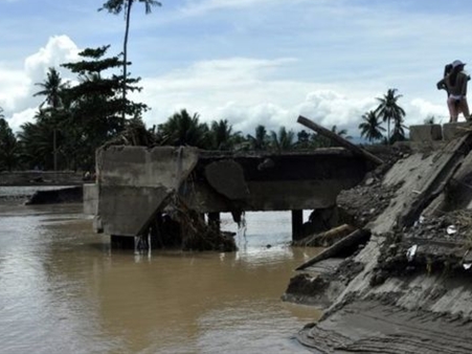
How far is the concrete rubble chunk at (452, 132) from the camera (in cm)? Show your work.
Edge pixels: (442, 126), (466, 126)
Physical size ~ 38.9 cm
Size in the image = 466 - 442 = 24 px
Focal length ~ 770 px
Distance from the camera = focal length * physical size / size in the image = 770 * 38.9 / 24 = 1248.0 cm
